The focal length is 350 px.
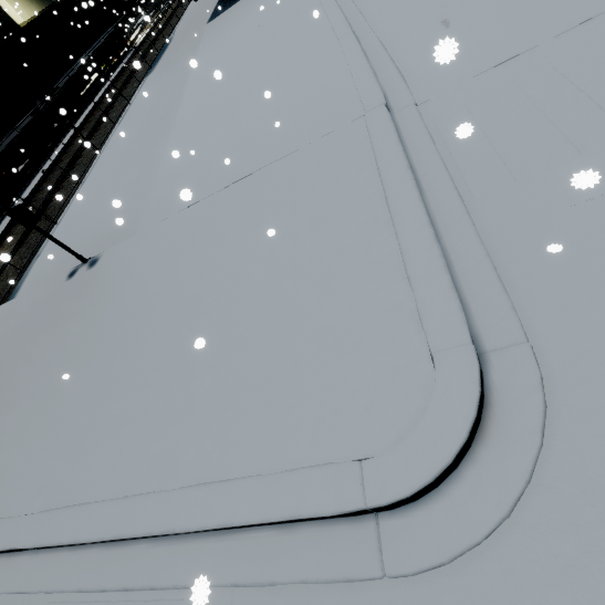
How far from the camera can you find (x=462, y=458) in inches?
102

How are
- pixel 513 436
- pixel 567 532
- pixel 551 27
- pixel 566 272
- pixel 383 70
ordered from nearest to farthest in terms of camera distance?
pixel 567 532
pixel 513 436
pixel 566 272
pixel 551 27
pixel 383 70

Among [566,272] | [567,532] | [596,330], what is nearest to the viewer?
[567,532]

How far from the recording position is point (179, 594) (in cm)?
311

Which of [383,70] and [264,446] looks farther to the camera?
[383,70]

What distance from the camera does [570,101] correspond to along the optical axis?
13.3 ft

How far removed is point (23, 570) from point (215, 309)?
3.66 metres

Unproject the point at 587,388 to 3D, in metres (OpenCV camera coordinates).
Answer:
(2.05, 0.62, 2.49)

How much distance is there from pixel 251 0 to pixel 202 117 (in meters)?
9.66

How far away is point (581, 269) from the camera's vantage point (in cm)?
298

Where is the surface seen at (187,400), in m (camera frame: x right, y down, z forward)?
(-1.30, 1.11, 3.99)

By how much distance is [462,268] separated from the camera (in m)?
3.43

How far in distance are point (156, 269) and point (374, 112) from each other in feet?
14.2

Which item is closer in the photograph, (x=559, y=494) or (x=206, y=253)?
(x=559, y=494)

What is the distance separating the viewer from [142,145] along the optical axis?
1205 cm

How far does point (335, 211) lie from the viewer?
4.58 m

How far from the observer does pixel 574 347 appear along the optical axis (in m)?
2.67

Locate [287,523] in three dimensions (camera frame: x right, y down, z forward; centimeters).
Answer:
(-13, 185, 292)

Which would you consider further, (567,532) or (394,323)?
(394,323)

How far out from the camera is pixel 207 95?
10.4 metres

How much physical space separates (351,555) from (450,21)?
8.25m

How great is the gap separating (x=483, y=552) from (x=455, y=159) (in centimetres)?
410

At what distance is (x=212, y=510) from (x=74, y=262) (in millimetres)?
8160
